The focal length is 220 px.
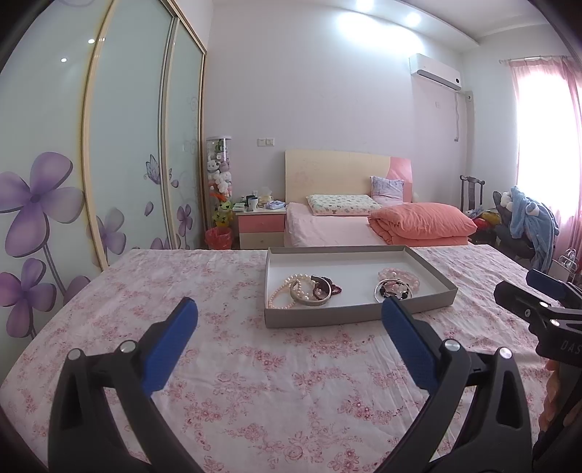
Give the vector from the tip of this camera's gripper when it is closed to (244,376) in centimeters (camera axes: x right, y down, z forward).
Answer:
(-5.0, 12.0, 8.0)

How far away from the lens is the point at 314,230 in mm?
1588

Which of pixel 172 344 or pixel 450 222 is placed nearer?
pixel 172 344

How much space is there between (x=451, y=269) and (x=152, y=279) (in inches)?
26.01

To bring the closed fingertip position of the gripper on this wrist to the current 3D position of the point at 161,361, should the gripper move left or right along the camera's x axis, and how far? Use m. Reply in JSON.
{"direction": "left", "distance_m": 0.049}

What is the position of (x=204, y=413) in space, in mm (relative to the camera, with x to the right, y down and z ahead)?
(-85, 173, 158)

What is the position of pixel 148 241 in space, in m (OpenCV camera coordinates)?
(-0.884, 0.024, 1.198)

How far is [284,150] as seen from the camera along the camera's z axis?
220.0 centimetres

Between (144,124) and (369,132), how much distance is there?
7.133 feet

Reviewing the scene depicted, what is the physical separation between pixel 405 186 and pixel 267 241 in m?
1.659

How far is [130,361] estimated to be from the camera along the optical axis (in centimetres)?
5.3

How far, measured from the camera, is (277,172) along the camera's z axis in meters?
2.270

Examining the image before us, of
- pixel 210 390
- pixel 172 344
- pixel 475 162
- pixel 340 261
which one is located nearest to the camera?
pixel 172 344

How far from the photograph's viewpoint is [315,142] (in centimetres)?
219.4

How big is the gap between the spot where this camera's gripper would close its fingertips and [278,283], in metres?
0.272

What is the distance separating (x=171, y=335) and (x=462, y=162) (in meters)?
3.586

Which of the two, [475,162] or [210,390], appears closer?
[210,390]

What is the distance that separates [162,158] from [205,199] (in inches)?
39.11

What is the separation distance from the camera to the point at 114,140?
76.5cm

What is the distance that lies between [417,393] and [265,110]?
2.421 metres

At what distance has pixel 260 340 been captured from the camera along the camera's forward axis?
26.7 cm

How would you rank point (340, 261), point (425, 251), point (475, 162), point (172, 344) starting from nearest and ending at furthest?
point (172, 344) < point (340, 261) < point (425, 251) < point (475, 162)

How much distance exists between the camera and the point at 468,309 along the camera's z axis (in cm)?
28.7

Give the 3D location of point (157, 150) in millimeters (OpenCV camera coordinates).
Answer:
(-902, -594, 1242)

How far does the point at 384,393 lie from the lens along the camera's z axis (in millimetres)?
181

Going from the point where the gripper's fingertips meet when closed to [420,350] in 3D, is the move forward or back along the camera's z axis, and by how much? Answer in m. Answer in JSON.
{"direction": "back", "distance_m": 0.064}

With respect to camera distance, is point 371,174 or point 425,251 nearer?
point 425,251
